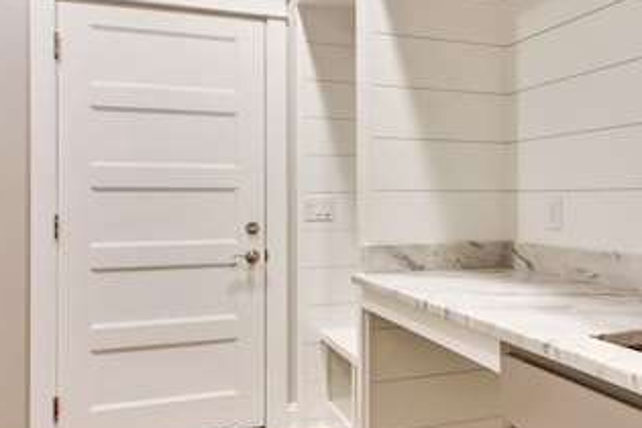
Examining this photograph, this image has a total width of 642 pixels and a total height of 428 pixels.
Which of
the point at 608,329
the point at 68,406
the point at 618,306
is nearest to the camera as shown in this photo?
the point at 608,329

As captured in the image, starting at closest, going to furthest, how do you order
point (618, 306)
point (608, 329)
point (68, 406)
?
point (608, 329) → point (618, 306) → point (68, 406)

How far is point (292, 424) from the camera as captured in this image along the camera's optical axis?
117 inches

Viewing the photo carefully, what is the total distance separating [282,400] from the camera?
296cm

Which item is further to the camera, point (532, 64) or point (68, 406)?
point (68, 406)

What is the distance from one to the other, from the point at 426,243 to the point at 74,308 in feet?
5.41

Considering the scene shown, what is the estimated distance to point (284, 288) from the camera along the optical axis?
2971 millimetres

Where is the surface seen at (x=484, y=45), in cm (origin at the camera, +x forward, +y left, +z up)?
(214, -63, 64)

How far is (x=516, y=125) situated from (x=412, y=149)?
0.43 m

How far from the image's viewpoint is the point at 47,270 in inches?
105

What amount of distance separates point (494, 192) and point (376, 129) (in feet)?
1.73

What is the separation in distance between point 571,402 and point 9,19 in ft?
8.81

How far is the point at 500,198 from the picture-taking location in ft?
7.04

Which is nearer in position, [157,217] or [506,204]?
[506,204]

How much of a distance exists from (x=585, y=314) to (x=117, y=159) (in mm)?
2201

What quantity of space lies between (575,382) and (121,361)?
229 centimetres

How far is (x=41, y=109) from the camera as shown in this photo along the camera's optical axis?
2656 millimetres

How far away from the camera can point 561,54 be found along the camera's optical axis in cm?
186

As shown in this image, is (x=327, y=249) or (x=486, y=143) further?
(x=327, y=249)

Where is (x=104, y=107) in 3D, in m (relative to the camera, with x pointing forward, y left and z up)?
(2.75, 0.96, 0.49)

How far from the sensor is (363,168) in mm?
2023

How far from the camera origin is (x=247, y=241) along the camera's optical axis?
2.94 metres

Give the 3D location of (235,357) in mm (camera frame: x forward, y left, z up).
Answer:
(2925, 404, -702)
